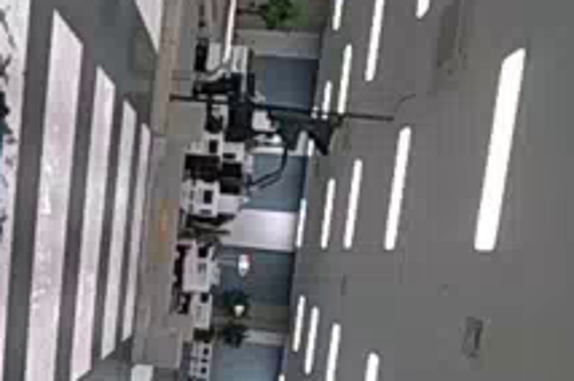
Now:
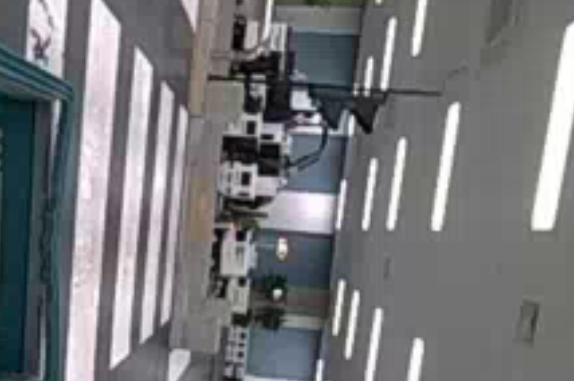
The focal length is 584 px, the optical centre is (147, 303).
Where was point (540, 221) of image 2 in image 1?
[483, 242]
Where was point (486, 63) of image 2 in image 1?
[434, 90]
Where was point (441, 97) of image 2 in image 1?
[393, 122]
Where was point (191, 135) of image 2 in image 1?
[154, 153]
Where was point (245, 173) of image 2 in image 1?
[207, 190]
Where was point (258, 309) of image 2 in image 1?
[221, 325]
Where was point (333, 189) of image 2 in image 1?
[294, 207]
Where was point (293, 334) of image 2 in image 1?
[255, 349]
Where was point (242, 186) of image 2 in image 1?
[204, 204]
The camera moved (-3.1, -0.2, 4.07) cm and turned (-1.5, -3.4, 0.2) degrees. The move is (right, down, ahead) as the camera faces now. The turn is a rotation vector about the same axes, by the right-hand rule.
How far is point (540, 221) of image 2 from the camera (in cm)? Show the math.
Same point in image 1: (483, 242)
Lens distortion: small
With the camera's turn undone = (483, 242) rotated by (1.5, 3.4, -0.2) degrees = (532, 223)
Parallax in x = 532 - 540 = -8 px, too small to triangulate
Depth by eye ≈ 367.7 cm
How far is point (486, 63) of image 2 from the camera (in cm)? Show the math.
Same point in image 1: (434, 90)
Lens distortion: small
With the camera's turn undone = (434, 90) rotated by (1.5, 3.4, -0.2) degrees = (481, 64)
Parallax in x = 481 - 486 = -5 px, too small to triangulate
Depth by eye ≈ 511.4 cm
